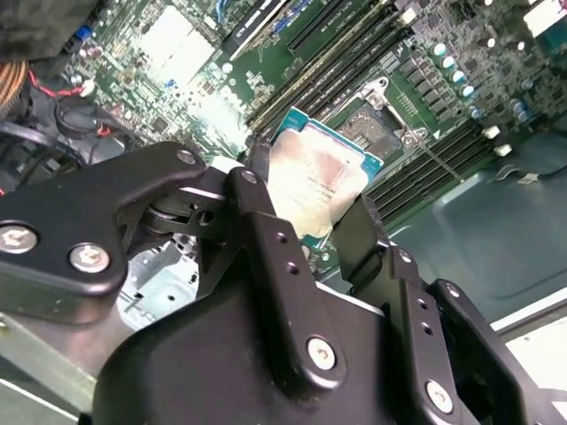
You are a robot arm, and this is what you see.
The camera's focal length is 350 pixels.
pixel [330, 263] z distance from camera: 373 millimetres
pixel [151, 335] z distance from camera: 60 millimetres
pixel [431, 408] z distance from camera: 65 millimetres
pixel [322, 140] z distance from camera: 143 millimetres
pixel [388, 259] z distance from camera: 121 millimetres
